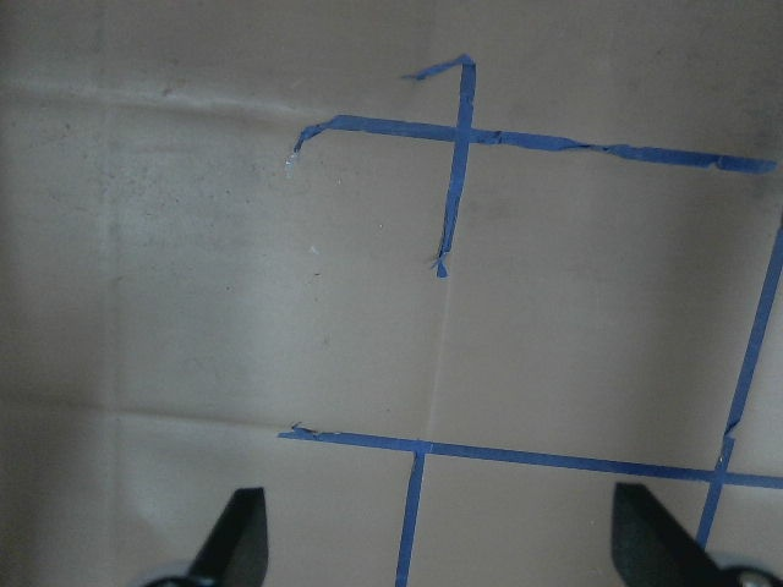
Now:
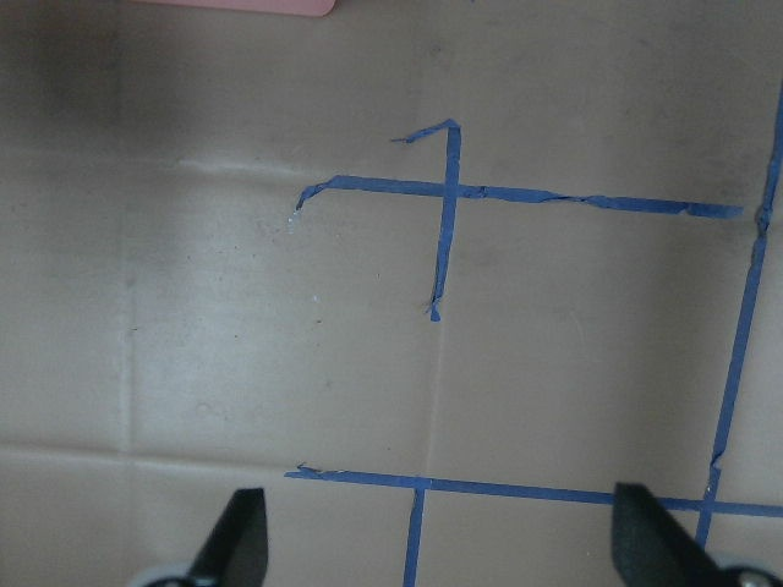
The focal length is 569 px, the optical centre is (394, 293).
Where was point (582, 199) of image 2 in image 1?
[605, 148]
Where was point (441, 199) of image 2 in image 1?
[452, 145]
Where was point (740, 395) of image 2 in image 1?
[760, 363]
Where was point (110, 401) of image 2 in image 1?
[93, 355]
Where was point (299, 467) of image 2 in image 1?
[293, 428]
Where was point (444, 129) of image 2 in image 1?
[458, 65]
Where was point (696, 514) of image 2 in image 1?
[706, 485]
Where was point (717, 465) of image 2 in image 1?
[731, 435]
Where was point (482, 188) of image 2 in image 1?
[497, 134]
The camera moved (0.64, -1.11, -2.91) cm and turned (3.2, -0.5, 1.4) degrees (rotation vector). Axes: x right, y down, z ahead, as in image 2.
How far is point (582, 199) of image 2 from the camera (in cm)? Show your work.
Match in image 1: (605, 148)
Lens distortion: small
Without the rotation = (605, 148) rotated by (-3.2, 0.5, -1.4) degrees = (605, 176)
Disparity in x = 605 − 582 = 23 px
Pixels from centre = 605 − 394 = 211 px
Depth = (focal length × move right − pixels from centre × move ahead) / disparity = (569 × 0.64 − 211 × (-2.91)) / 23 = (364.16 − (-614.01)) / 23 = 978.17 / 23 = 42.5 cm
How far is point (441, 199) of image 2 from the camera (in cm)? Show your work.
Match in image 1: (452, 145)
Lens distortion: small
Without the rotation = (452, 145) rotated by (-3.2, 0.5, -1.4) degrees = (453, 177)
Disparity in y = 177 − 199 = -22 px
Pixels from centre = 177 − 293 = -116 px
Depth = (focal length × move down − pixels from centre × move ahead) / disparity = (569 × (-1.11) − (-116) × (-2.91)) / (-22) = (-631.59 − 337.56) / (-22) = -969.15 / (-22) = 44.1 cm
